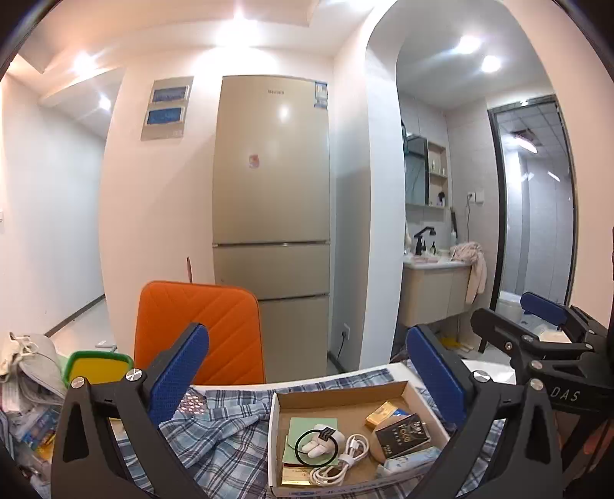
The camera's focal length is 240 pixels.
Hey, which is nearer the camera, the black packet at (x=402, y=434) or the shallow cardboard box at (x=337, y=400)? Return JSON.
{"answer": "black packet"}

Is the spot at (x=476, y=186) or the blue plaid shirt at (x=222, y=434) the nearer one? Return JSON.
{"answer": "blue plaid shirt at (x=222, y=434)"}

Which sits in front relative to the camera, the spot at (x=202, y=227) or the tall fridge at (x=271, y=184)? Return JSON.
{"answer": "tall fridge at (x=271, y=184)"}

Could you estimate how far the spot at (x=220, y=155) is from the camera, in mm? No need to be exact. Return JSON.
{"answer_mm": 878}

Does the spot at (x=146, y=280) fall at a range of less than 2400 mm from the camera? Return JSON.
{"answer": true}

What is the depth value of the spot at (x=369, y=128), in mm? No need to be exact. Return JSON.
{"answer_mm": 1124}

What's the distance from my viewpoint to the spot at (x=147, y=219), in mm? No need to be exact. Return JSON.
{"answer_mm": 1248}

Please report the distance between the lens and the spot at (x=349, y=324). Measure in mm. No need to be exact. Return JSON.
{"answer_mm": 1443}

